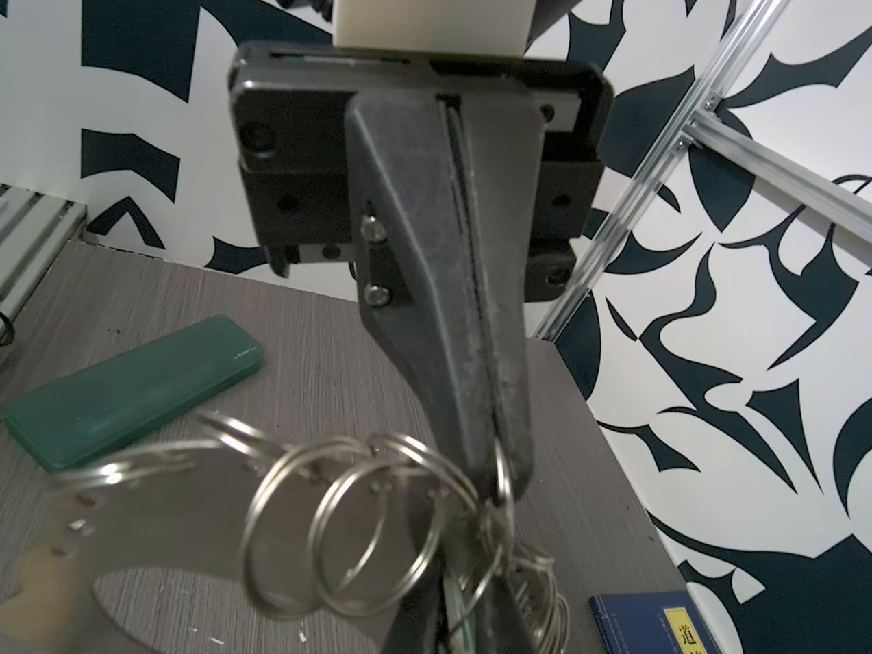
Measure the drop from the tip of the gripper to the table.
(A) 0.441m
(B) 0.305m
(B)
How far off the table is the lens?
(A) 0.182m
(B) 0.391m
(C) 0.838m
(B)
